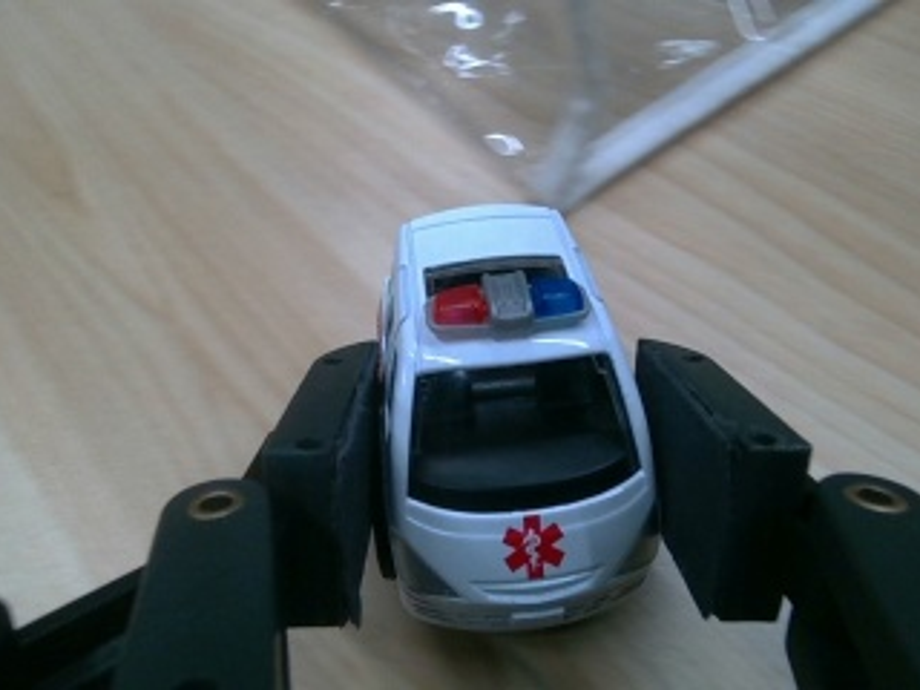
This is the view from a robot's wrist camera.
What would a ruler say the toy car located at [521, 524] is, lengthwise?
A. 190 millimetres B. 107 millimetres C. 60 millimetres D. 34 millimetres
C
Judging by the image, how wide do you think the toy car located at [521, 524] is?
A. 96 millimetres B. 32 millimetres C. 56 millimetres D. 167 millimetres
B
The toy car located at [521, 524] — depth?
A. 316 millimetres B. 151 millimetres C. 73 millimetres
C
